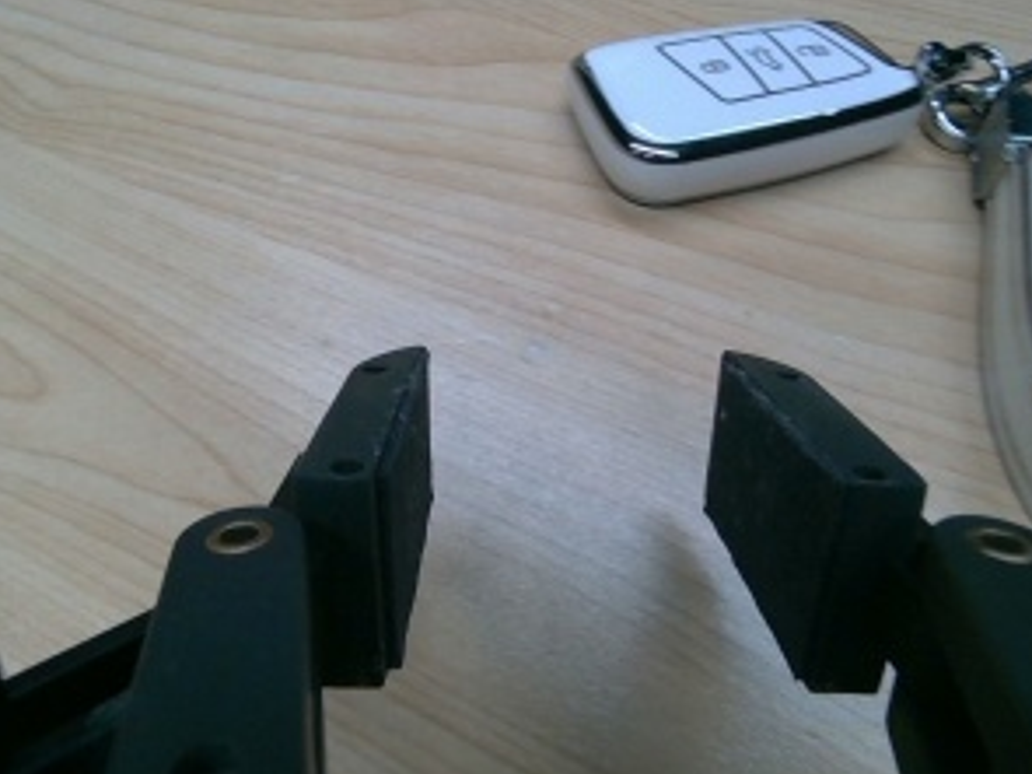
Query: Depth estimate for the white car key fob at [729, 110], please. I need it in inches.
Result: The white car key fob at [729, 110] sits about 5.7 inches away.
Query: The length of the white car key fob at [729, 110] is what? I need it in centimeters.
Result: Estimated 6.7 centimeters.
